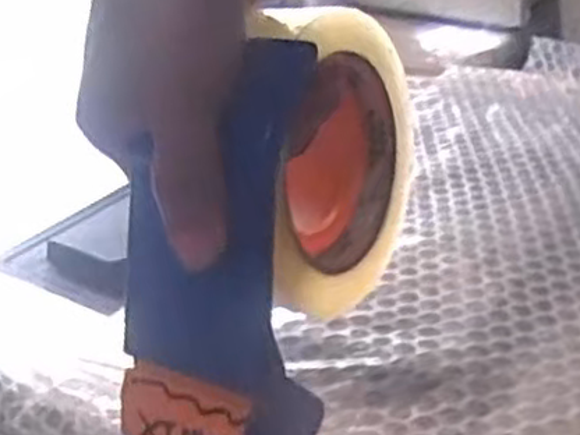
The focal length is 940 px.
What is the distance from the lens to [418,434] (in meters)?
0.389

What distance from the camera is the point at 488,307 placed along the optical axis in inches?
17.89

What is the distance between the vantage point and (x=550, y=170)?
1.892 feet

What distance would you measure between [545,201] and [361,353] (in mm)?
172

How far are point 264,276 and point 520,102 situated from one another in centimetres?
41.6

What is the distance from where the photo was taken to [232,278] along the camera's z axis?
1.075 feet

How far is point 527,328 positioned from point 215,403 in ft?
0.597

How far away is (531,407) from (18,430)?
0.722ft

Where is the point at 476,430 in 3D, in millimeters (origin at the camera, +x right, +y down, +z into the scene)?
(72, 82, 391)

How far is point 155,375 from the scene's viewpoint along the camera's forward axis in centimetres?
33.1

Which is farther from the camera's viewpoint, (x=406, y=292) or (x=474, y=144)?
(x=474, y=144)

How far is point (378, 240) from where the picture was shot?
375mm

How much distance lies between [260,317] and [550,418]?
0.135 m

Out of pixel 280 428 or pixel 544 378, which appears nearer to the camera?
pixel 280 428

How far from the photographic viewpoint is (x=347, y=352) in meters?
0.426

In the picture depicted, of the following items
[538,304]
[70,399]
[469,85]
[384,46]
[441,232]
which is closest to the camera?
[384,46]

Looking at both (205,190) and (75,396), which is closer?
(205,190)

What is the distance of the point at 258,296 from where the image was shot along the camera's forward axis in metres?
0.329

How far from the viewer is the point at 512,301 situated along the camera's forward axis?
45.9cm

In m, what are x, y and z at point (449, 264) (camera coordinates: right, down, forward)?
(0.079, 0.023, 0.488)

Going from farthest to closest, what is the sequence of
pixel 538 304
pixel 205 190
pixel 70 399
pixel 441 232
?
pixel 441 232 > pixel 538 304 > pixel 70 399 > pixel 205 190

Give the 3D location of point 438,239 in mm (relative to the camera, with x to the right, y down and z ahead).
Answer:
(77, 11, 510)

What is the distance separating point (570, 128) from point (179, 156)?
40.4cm
